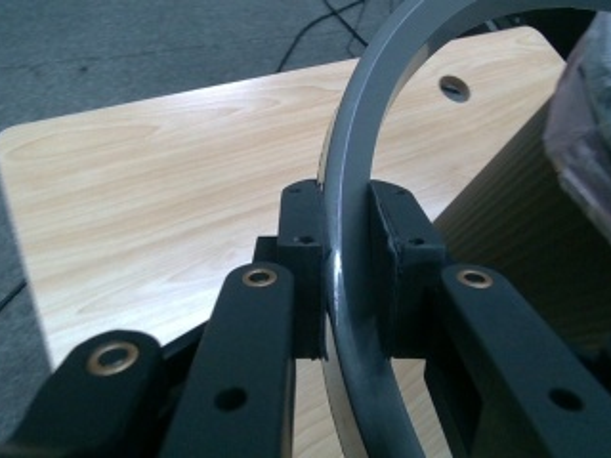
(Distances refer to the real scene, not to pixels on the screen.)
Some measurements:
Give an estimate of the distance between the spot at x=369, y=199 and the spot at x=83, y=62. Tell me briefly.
Around 1.382 m, point to point.
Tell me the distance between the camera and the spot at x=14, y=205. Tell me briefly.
The spot at x=14, y=205 sits about 0.378 m away.
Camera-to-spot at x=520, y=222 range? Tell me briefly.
Roughly 0.281 m.
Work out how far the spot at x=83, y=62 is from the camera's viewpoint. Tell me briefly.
1.215 m.
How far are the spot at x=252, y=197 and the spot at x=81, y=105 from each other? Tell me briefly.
Just about 0.963 m.
